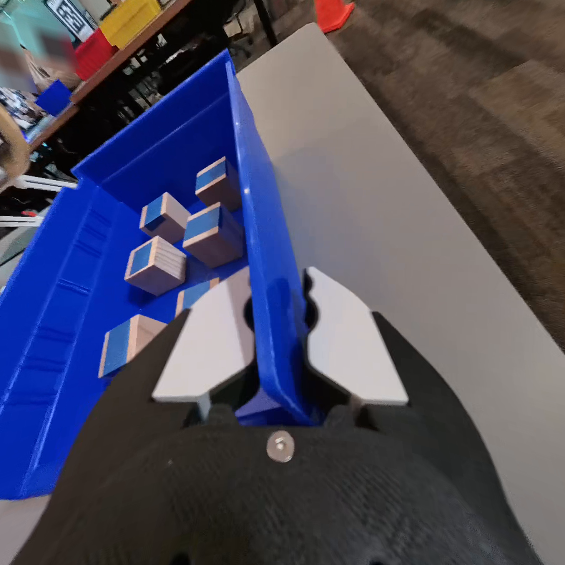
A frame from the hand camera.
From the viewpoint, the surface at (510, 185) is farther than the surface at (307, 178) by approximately 591mm.
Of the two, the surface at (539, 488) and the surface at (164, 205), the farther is the surface at (164, 205).
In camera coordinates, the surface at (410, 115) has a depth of 1191mm.
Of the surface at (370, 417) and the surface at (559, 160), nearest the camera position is the surface at (370, 417).
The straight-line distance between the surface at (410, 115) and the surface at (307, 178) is 1350mm.
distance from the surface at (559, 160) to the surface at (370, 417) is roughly 1257mm
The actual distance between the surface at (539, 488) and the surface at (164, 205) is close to 333mm.
